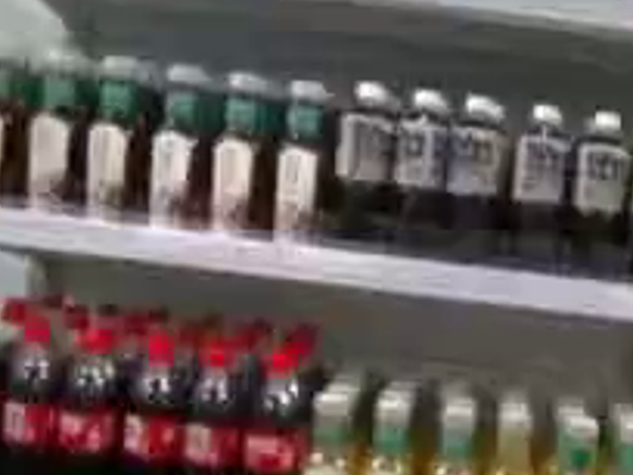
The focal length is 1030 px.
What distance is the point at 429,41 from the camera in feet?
4.570

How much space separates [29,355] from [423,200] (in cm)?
48.6

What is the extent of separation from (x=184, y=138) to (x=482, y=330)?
0.492 m

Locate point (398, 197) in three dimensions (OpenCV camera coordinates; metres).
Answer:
(0.100, -0.047, 1.237)

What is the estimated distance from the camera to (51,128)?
4.207 feet

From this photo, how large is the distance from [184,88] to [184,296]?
35.1cm

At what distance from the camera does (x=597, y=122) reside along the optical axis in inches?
47.97

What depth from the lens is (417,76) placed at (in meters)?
1.476

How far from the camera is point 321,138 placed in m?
1.255

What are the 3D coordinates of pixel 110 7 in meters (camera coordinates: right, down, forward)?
(-0.267, -0.304, 1.514)

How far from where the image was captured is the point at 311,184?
1.234 m

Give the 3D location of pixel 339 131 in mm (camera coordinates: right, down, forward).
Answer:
(32, -123, 1254)

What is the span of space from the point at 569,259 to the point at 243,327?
0.445m

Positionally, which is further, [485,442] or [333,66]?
[333,66]

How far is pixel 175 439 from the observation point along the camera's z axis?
3.960 feet

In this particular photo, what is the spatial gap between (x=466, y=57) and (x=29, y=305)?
65.7 cm

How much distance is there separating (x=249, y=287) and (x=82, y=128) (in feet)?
1.085

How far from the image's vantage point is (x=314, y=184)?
123.7 cm

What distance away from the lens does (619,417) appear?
3.891 feet
